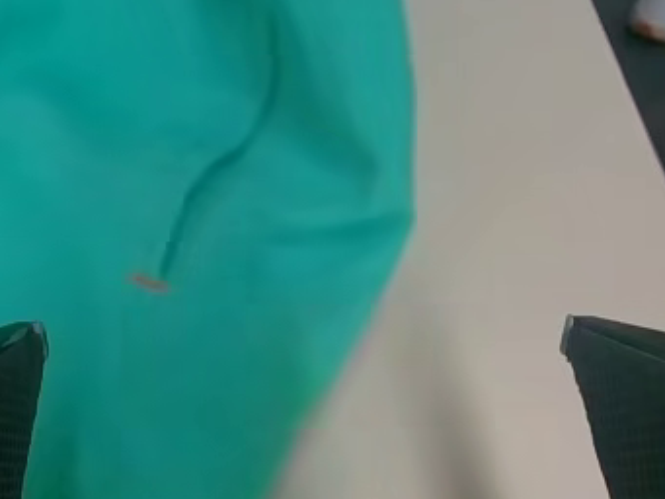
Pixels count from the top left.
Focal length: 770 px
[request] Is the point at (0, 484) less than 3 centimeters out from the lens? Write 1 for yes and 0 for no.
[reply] 0
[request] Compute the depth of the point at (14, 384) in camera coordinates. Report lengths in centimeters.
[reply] 8.6 centimeters from the camera.
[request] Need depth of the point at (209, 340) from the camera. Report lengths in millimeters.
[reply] Looks like 144 millimeters.
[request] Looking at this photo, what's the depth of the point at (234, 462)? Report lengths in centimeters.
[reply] I'd estimate 13.6 centimeters.
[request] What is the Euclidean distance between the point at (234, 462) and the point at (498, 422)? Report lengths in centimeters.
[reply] ~4.9 centimeters
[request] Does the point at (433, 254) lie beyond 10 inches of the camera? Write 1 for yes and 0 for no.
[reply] 0
